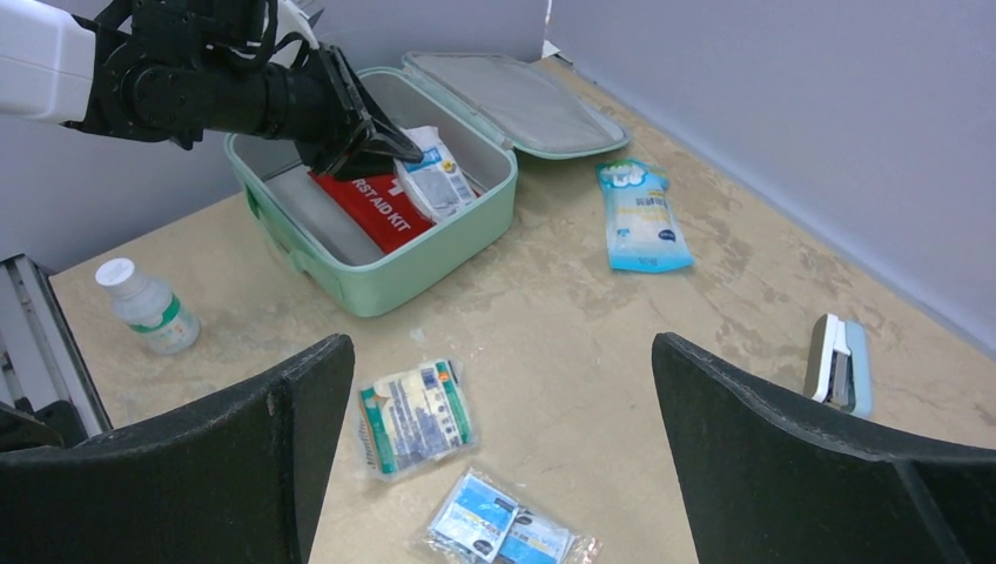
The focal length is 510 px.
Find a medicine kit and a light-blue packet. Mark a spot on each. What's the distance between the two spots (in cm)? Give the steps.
Medicine kit: at (499, 108), depth: about 58.2 cm
Light-blue packet: at (648, 247), depth: about 56.8 cm
Offset in the image plane: about 23.0 cm
Depth offset = 58.2 - 56.8 = 1.4 cm
Distance = sqrt(offset in the image plane^2 + depth offset^2) = sqrt(23.0^2 + 1.4^2) = 23.0 cm
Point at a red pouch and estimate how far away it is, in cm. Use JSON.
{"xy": [371, 199], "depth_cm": 56.0}
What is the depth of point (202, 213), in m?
0.576
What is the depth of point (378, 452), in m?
0.424
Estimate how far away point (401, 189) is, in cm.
57.1
